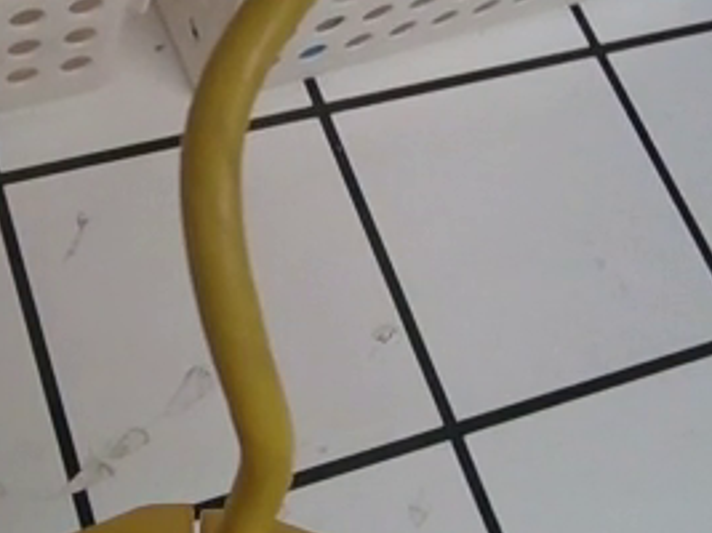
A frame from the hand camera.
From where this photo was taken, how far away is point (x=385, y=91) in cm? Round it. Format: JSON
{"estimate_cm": 33}
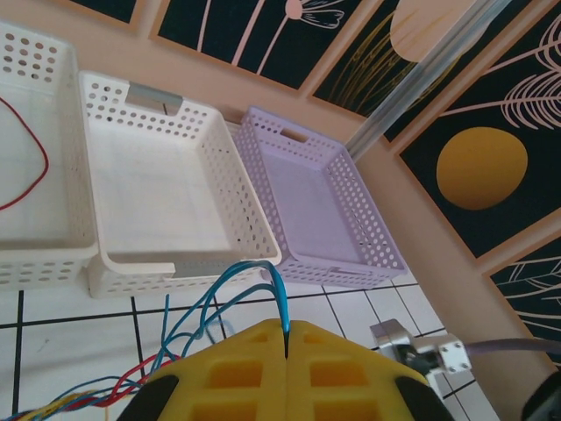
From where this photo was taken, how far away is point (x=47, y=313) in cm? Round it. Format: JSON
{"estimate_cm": 32}
